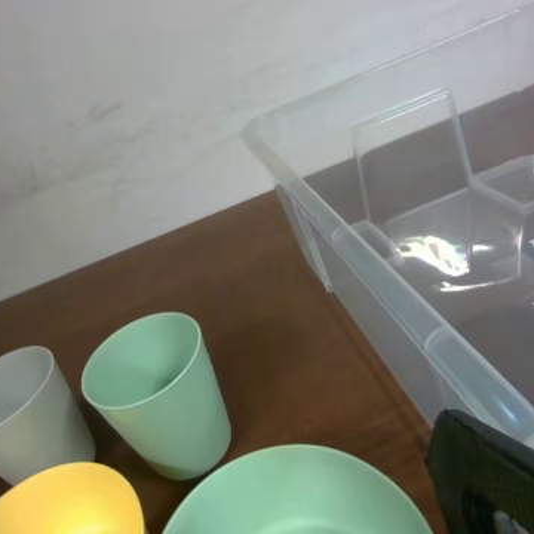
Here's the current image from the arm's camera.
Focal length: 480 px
Ignoring sideways offset, the teal bowl at x=297, y=488 is ahead of the fingertips along the gripper's pointing direction by 9.8 cm.
The cup at x=149, y=378 is located 23.9 cm from the end effector's fingertips.
The horizontal and vertical correction to target the teal bowl at x=297, y=488 is 4.7 cm to the right and 13.4 cm down.
